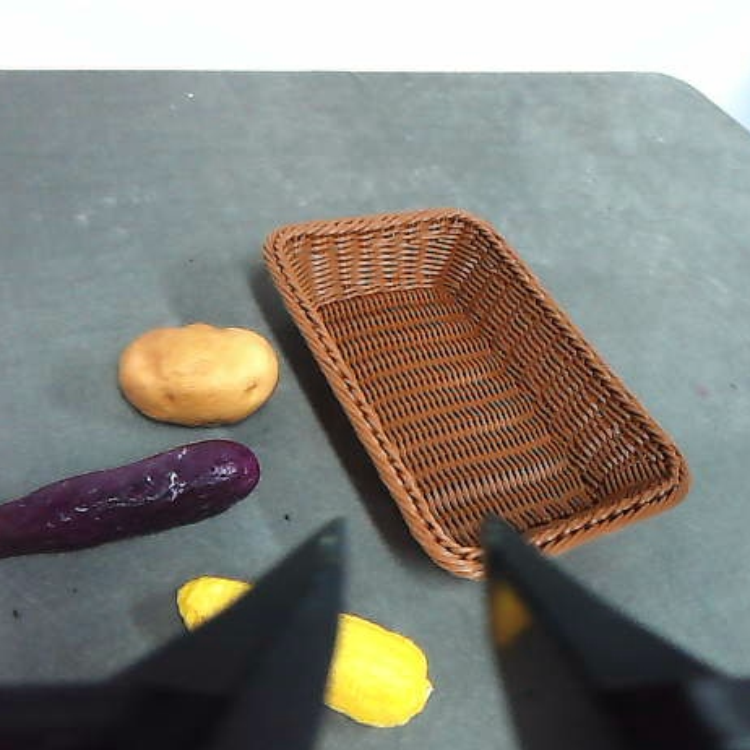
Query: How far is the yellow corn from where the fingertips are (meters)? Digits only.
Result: 0.244
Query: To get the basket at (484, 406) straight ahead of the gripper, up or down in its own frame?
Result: down
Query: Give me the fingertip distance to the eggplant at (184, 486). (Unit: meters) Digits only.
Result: 0.297
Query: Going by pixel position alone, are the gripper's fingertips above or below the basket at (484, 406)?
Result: below
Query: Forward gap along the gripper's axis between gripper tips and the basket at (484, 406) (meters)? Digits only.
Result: 0.384
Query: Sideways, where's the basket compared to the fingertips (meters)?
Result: 0.051 to the right
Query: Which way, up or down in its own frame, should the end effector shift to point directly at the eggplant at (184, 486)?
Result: down
